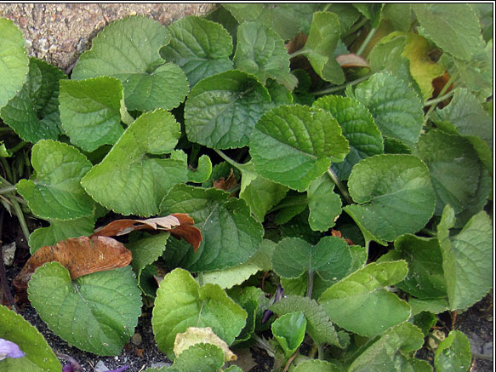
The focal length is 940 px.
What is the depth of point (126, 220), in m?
0.273
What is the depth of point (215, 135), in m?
0.295
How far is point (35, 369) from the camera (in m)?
0.255
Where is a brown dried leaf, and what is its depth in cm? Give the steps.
Pixel: (76, 258)
Opposite edges: (13, 280), (126, 248)
Span in the image = sqrt((126 - 13)**2 + (280 - 248)**2) = 117 px
Physical span ~ 3.4 cm
Distance = focal length * physical span / span in the image = 940 * 3.4 / 117 = 27.3 cm
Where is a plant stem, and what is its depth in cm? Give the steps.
Pixel: (342, 85)
Opposite edges: (313, 94), (370, 75)
Span in the image = sqrt((370 - 313)**2 + (94 - 75)**2) = 60 px
Physical span ~ 2.1 cm
Distance = focal length * physical span / span in the image = 940 * 2.1 / 60 = 32.9 cm
